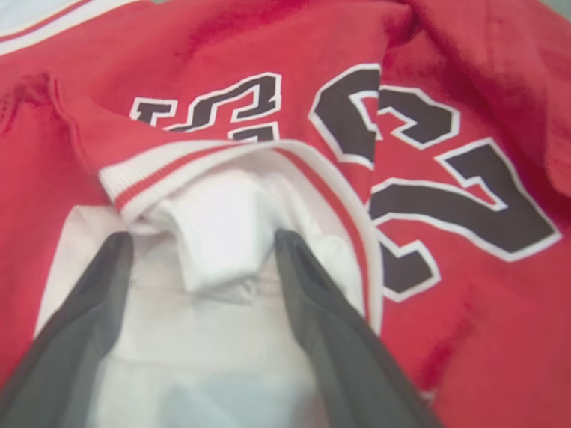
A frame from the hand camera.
Is the distance from the camera to the spot at pixel (545, 122) greater than the distance to the spot at pixel (325, 245)?
=> yes
As seen in the photo, which lies farther from the camera: the spot at pixel (563, 127) or the spot at pixel (367, 143)?
=> spot at pixel (563, 127)
How much further from the camera does the spot at pixel (239, 75) appear to be than the spot at pixel (361, 361)? Answer in centimeters. Number only.
=> 8.9
What distance is the spot at pixel (31, 182) from the camera at? Answer in centimeters. Number only.
=> 8.7
Please give distance of the spot at pixel (367, 143) from the spot at pixel (545, 122). Answer in centimeters. Number only.
=> 6.3
